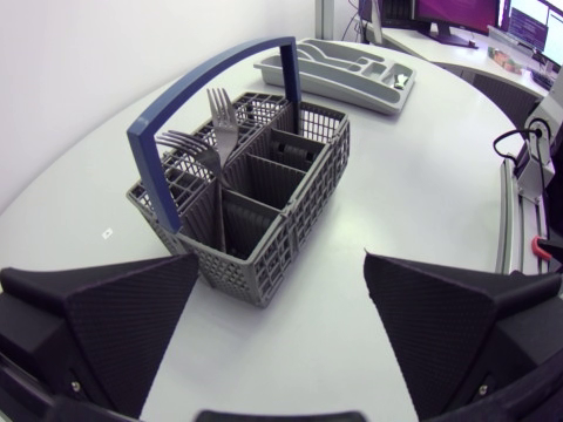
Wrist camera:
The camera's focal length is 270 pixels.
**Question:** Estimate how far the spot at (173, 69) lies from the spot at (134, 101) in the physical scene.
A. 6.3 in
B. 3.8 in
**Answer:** A

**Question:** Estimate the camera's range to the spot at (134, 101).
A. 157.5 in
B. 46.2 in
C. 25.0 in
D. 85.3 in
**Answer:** C

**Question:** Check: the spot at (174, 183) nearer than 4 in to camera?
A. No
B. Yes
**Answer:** A

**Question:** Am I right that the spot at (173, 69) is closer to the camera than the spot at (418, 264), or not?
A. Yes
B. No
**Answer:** B

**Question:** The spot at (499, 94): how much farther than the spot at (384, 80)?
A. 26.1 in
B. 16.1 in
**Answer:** A

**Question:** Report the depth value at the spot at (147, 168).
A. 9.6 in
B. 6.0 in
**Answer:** B

